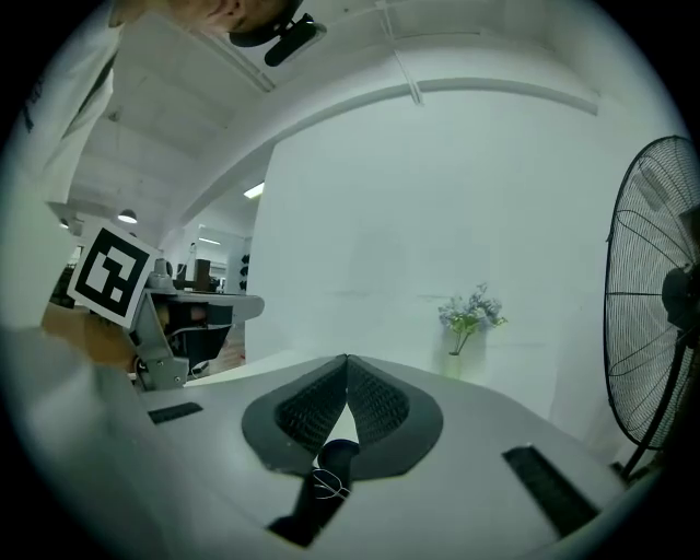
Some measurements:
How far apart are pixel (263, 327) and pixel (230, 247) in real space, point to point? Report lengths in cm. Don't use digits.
Four hundred twenty-nine centimetres.
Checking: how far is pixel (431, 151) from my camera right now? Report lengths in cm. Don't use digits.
Fifty-three centimetres.
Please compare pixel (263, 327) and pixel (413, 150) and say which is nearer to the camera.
Pixel (413, 150).
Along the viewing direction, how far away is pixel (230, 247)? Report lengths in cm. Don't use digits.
Three hundred ninety centimetres.
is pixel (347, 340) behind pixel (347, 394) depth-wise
Yes.
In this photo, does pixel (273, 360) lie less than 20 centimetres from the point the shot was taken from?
No.
